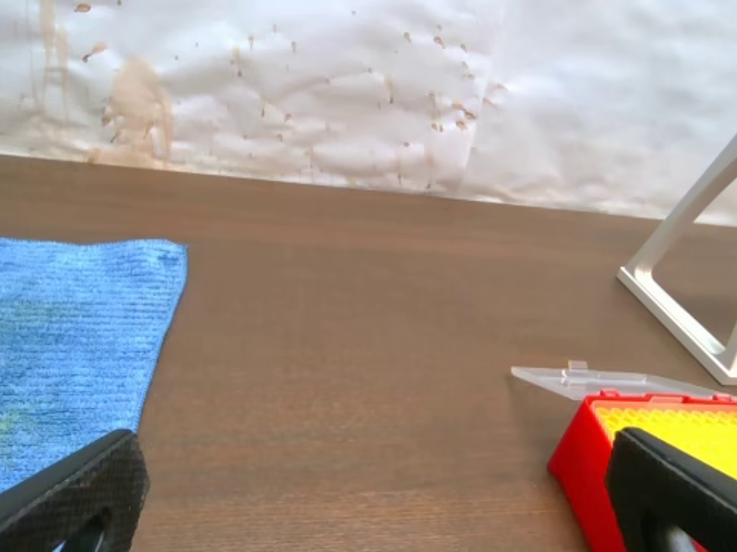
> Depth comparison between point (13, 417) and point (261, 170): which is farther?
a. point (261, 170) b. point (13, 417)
a.
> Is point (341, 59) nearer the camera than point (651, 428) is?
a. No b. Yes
a.
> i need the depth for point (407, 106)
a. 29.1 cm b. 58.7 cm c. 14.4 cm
b.
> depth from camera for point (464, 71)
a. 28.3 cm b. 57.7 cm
b.
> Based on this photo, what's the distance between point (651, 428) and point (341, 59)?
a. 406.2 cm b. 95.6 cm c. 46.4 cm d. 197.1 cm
c.
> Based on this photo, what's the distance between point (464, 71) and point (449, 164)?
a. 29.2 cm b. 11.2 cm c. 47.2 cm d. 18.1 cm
b.
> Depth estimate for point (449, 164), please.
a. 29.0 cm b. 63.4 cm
b.
